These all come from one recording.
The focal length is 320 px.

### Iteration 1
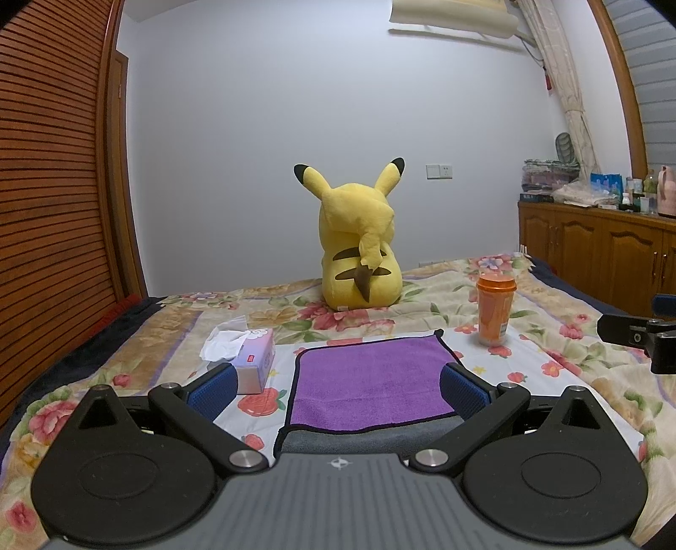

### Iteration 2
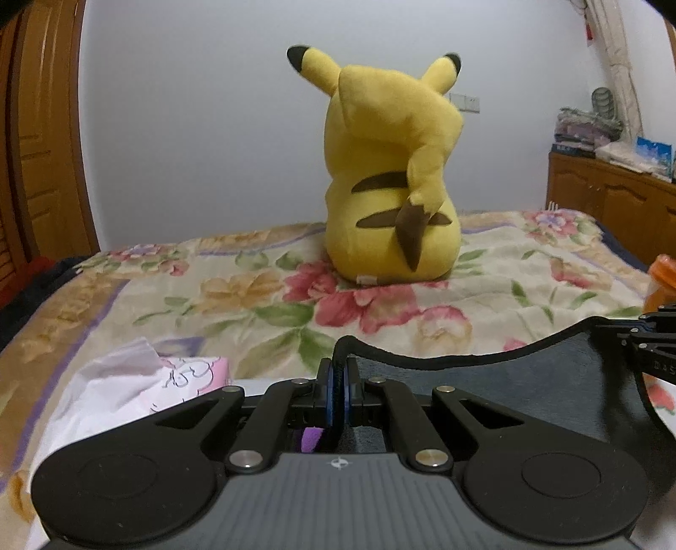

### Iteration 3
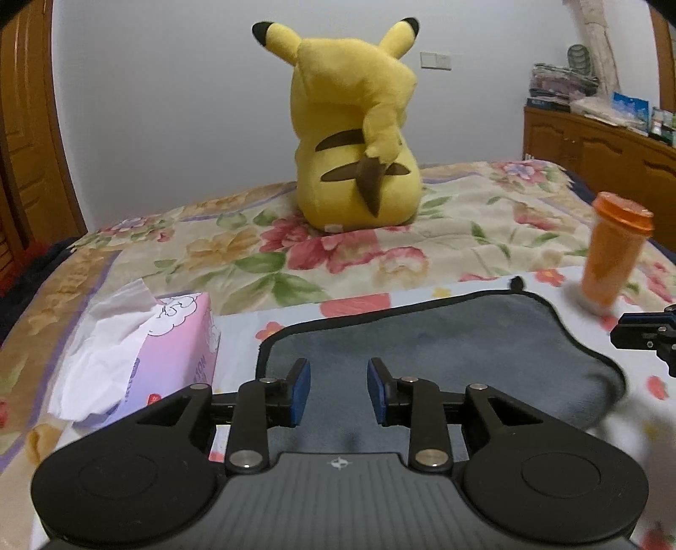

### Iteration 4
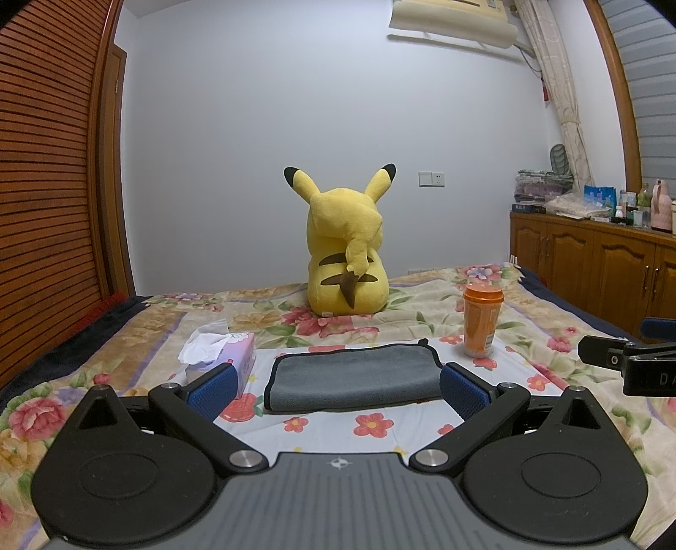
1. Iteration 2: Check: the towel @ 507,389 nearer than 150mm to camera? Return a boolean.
false
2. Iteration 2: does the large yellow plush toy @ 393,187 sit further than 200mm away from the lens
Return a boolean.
true
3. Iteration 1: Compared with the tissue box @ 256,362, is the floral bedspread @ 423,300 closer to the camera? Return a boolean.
false
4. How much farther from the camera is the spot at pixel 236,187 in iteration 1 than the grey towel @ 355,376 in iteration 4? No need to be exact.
1214mm
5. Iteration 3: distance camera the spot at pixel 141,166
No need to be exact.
approx. 1234mm
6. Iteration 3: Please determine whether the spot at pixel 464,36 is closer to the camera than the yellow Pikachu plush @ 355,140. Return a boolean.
false
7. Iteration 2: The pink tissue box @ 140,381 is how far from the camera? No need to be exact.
approx. 182mm
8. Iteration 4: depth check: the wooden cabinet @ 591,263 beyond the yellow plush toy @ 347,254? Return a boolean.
true
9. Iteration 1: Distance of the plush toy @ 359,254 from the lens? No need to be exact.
approx. 847mm
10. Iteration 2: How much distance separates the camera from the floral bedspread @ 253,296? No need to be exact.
approx. 485mm
